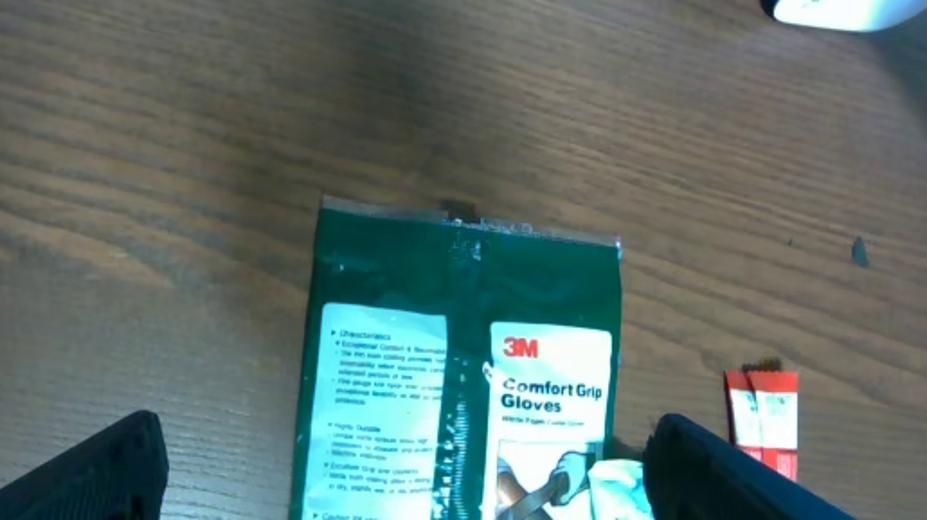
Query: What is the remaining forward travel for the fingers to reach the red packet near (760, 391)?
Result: Approximately 14.3 centimetres.
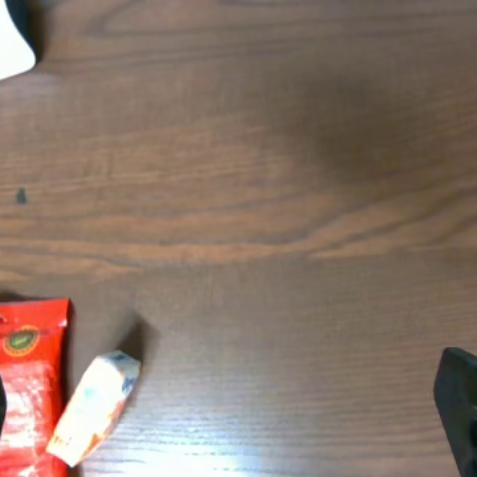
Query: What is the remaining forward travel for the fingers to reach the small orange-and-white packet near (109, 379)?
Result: Approximately 16.2 centimetres.
